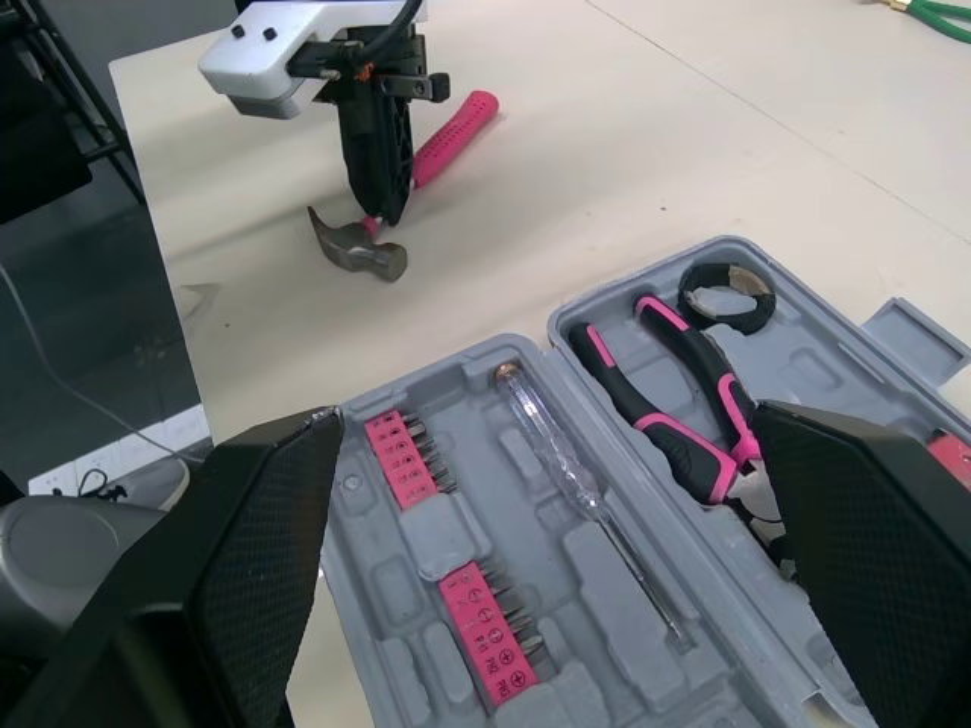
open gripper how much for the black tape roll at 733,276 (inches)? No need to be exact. 2 in
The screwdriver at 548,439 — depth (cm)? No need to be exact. 25 cm
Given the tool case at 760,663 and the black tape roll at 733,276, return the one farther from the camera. the black tape roll
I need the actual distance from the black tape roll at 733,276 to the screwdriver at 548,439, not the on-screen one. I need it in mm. 132 mm
